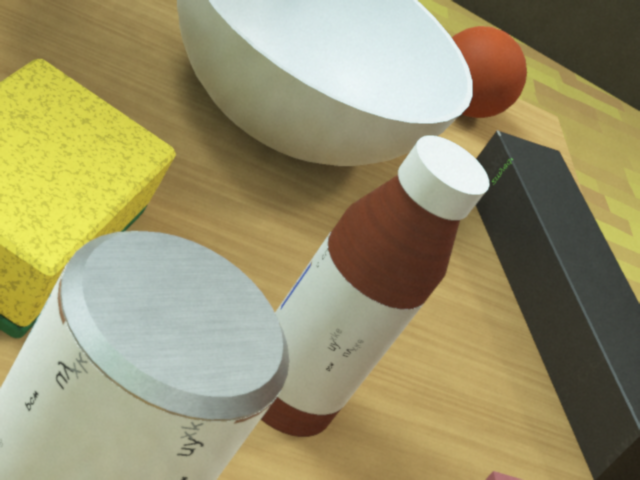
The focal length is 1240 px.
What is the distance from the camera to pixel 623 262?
2.521 metres

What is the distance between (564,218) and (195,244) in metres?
0.357

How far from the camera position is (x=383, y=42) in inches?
28.00

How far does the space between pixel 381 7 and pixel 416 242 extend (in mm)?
300

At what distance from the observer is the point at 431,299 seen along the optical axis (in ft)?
2.024

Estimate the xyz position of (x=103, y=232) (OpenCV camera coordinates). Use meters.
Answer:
(-0.084, -0.003, 0.484)

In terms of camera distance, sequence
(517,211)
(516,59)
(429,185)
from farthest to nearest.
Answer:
(516,59) → (517,211) → (429,185)

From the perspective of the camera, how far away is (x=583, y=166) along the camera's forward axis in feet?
9.051

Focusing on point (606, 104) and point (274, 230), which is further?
point (606, 104)

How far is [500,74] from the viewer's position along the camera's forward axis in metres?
0.746

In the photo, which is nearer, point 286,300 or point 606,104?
point 286,300

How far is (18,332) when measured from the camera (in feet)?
1.505

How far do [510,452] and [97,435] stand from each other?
0.288 meters

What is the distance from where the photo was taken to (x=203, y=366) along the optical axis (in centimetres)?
31.7

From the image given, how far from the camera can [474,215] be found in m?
0.699

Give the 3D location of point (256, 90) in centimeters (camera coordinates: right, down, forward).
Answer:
(-3.0, -7.0, 58.3)

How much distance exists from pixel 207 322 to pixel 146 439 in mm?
36
